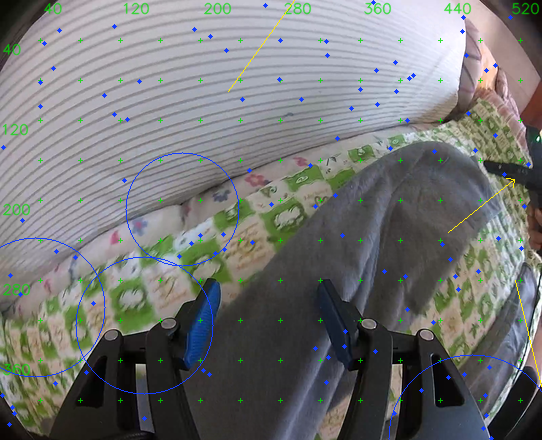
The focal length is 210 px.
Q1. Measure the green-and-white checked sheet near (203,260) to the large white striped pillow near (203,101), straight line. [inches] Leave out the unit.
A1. 4.8

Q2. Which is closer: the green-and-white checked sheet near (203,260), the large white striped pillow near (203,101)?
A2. large white striped pillow

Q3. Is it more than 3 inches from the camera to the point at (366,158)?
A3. Yes.

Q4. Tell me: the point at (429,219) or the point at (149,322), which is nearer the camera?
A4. point at (149,322)

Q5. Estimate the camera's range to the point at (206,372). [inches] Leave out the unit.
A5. 4.3

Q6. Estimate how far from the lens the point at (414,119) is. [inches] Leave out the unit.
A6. 11.4

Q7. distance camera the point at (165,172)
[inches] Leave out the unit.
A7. 6.6

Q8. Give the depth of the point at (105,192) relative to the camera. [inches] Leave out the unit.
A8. 5.6

